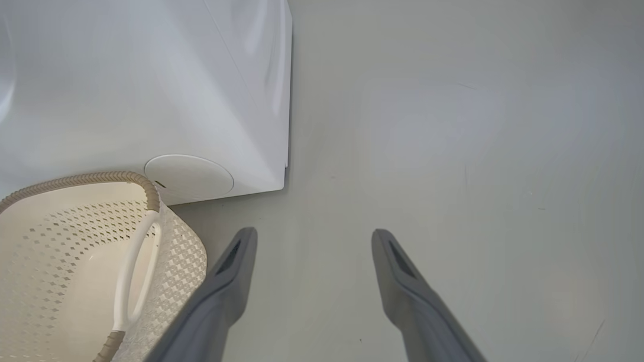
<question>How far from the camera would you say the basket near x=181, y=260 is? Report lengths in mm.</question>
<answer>306 mm</answer>
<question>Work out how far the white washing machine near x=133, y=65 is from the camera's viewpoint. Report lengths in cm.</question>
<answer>21.5 cm</answer>
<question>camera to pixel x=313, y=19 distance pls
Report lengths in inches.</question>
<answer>24.2 in</answer>
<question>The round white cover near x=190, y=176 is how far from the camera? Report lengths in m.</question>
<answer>0.355 m</answer>
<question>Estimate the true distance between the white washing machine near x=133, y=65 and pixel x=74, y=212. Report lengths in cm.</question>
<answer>28.1 cm</answer>
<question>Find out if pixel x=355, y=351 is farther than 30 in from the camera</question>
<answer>No</answer>
